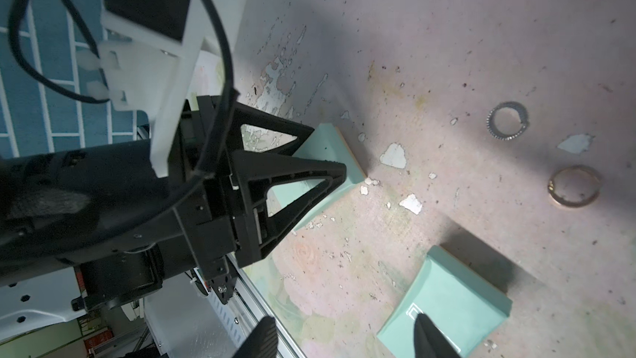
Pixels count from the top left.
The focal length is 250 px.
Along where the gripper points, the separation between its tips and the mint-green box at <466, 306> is four centimetres.
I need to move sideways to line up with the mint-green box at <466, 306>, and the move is seven centimetres to the right.
